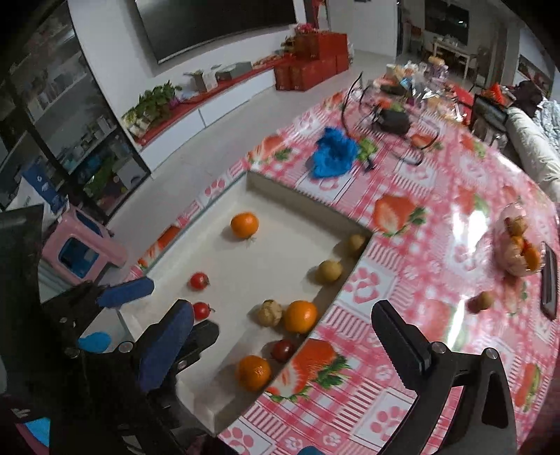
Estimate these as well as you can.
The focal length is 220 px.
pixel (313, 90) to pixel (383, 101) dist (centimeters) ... 163.7
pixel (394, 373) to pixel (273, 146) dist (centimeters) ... 39.2
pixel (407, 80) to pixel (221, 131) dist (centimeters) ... 130.1
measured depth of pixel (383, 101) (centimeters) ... 46.3
